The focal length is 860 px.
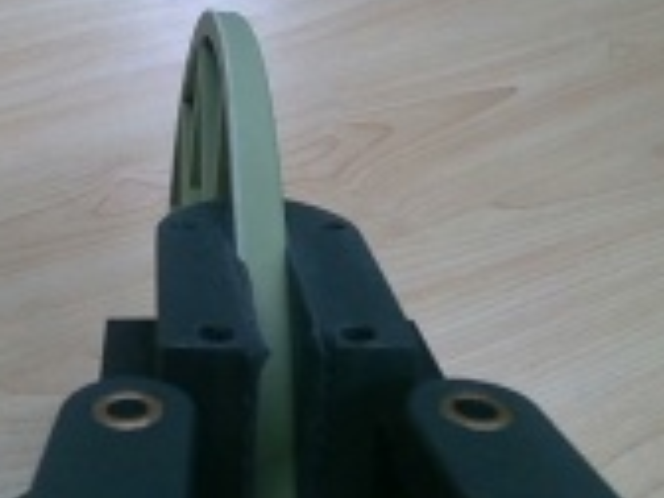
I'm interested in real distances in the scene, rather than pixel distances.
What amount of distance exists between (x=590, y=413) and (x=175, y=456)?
0.26 meters

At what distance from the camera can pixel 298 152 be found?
1.103 ft

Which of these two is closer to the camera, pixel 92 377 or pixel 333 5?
pixel 92 377

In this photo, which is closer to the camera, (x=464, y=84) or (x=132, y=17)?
(x=132, y=17)

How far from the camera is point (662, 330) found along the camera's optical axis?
1.091 feet

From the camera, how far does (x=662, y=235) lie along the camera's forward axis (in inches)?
14.31

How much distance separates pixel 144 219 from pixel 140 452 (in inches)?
9.31

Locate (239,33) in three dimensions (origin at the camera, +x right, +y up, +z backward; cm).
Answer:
(-1.5, 3.3, -13.1)

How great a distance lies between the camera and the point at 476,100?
0.39m

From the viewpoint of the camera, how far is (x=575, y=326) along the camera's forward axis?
1.055 feet

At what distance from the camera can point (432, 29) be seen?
0.41 metres

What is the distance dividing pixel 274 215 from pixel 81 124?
23.3 centimetres

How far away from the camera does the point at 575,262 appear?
0.34 meters

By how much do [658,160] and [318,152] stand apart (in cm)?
15.1

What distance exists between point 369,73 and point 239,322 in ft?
1.01

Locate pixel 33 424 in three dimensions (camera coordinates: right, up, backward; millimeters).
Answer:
(-86, -51, -238)

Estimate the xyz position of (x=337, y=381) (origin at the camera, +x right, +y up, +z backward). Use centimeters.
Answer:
(0.0, -1.2, -8.1)

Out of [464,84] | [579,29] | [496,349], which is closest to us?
[496,349]

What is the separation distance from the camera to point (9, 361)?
9.73 inches

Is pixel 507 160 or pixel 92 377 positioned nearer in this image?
pixel 92 377

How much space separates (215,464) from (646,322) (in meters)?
0.28

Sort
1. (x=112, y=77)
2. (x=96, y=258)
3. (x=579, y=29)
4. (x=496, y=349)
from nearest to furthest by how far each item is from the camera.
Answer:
(x=96, y=258) → (x=496, y=349) → (x=112, y=77) → (x=579, y=29)

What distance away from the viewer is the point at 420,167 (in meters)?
0.35
